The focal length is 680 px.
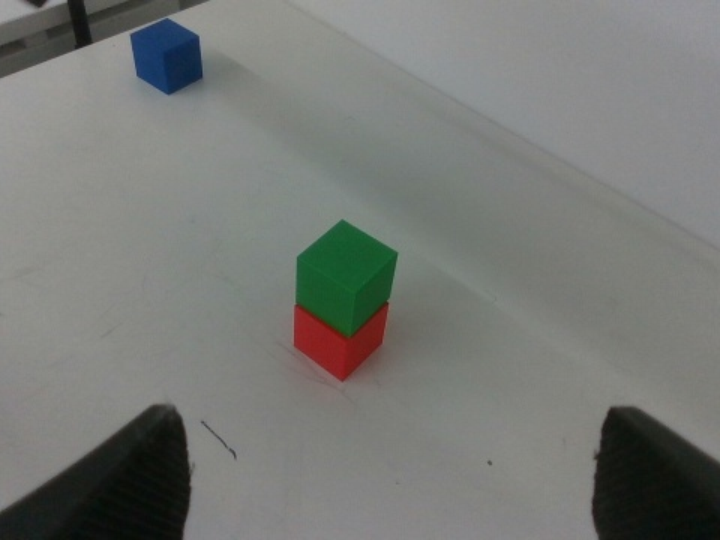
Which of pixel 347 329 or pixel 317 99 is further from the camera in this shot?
pixel 317 99

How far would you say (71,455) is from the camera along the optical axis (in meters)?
0.445

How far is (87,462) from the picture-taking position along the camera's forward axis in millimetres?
92

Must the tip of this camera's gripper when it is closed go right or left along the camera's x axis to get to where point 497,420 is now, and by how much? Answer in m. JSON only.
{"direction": "right", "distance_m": 0.095}

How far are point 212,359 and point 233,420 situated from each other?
0.055m

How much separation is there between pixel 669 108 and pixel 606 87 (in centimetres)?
6.2

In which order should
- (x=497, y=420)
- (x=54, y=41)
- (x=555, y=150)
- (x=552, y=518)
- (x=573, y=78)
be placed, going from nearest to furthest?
1. (x=552, y=518)
2. (x=497, y=420)
3. (x=573, y=78)
4. (x=555, y=150)
5. (x=54, y=41)

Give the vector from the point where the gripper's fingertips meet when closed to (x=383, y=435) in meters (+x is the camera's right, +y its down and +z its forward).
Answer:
(0.011, 0.085, 0.360)

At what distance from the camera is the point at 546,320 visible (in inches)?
22.50

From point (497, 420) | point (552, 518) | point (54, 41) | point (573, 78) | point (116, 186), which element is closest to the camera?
point (552, 518)

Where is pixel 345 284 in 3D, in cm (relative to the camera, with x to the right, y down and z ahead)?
(-0.9, 0.9, 44.1)

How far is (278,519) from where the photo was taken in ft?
1.414

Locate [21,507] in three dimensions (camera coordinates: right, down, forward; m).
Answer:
(-0.040, 0.028, 0.081)

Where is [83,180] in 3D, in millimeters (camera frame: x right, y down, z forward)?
(-256, -82, 625)

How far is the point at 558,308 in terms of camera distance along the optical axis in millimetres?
582

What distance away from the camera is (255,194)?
0.639 metres

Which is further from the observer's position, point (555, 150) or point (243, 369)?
point (555, 150)

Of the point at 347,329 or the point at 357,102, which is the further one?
the point at 357,102

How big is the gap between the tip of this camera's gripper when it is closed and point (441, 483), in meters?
0.362

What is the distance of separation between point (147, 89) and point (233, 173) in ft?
0.551

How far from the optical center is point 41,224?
583mm

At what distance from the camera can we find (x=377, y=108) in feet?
2.481

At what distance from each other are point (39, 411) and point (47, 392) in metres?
0.016

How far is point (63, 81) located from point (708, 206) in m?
0.665

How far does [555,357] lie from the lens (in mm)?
544

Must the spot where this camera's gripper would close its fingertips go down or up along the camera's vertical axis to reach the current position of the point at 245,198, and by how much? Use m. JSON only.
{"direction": "up", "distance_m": 0.099}

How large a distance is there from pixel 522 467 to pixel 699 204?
0.335 m
